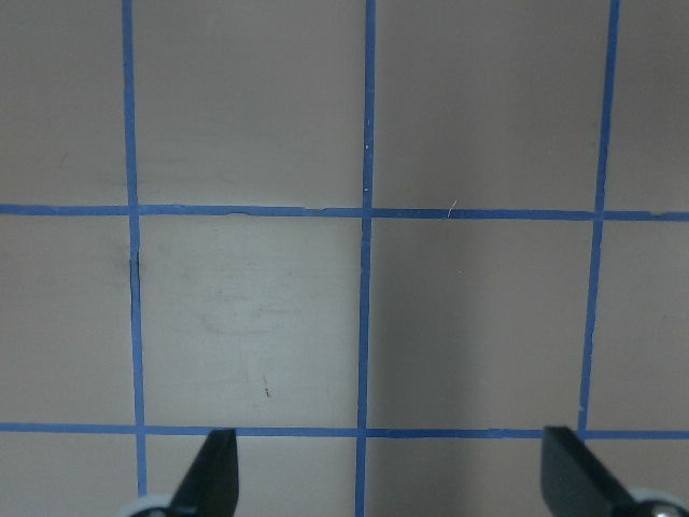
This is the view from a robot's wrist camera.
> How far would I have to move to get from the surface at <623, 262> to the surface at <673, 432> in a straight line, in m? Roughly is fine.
about 0.20 meters
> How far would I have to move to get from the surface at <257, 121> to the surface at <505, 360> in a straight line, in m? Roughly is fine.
about 0.36 meters
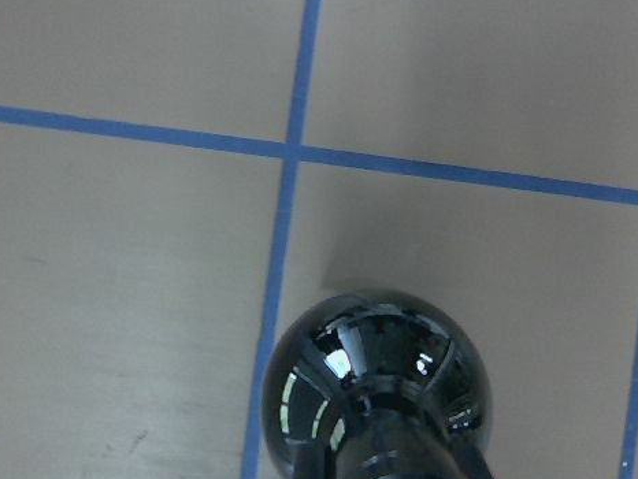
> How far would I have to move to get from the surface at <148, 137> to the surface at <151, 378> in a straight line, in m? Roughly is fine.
about 0.15 meters
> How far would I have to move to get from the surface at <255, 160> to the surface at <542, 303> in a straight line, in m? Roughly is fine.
about 0.20 meters
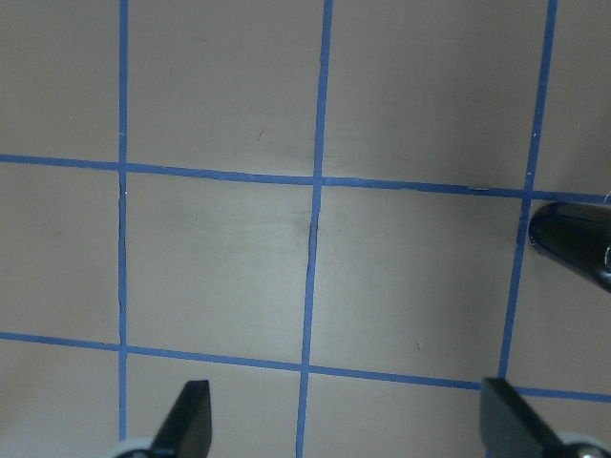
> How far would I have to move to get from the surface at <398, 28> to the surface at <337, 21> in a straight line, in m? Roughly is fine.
about 0.07 meters
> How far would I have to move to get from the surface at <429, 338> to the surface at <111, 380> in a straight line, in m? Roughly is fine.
about 0.42 meters
